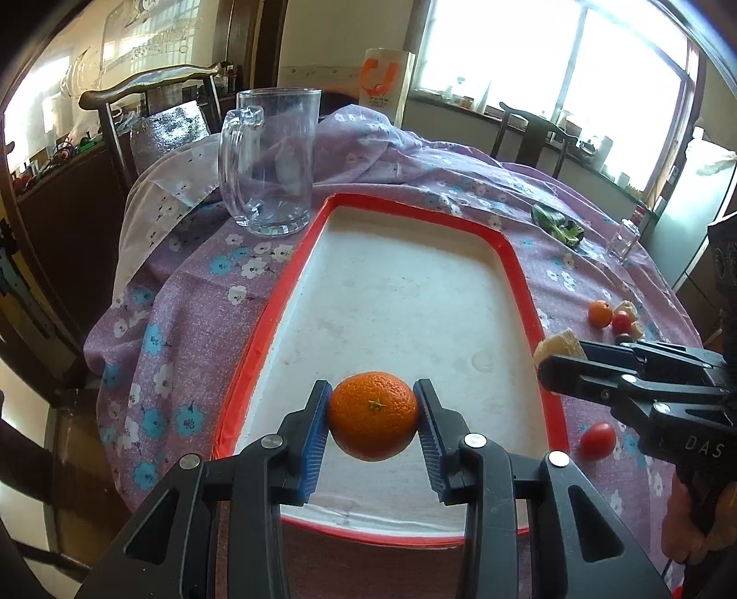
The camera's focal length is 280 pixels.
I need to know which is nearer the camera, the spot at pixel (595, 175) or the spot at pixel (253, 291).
It looks like the spot at pixel (253, 291) is nearer.
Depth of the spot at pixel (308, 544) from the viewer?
Close to 4.5 in.
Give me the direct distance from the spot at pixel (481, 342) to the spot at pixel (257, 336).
My estimate is 6.8 in.
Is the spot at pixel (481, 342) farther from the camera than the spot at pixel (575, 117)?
No.
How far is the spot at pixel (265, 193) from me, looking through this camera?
9.7 in, roughly.
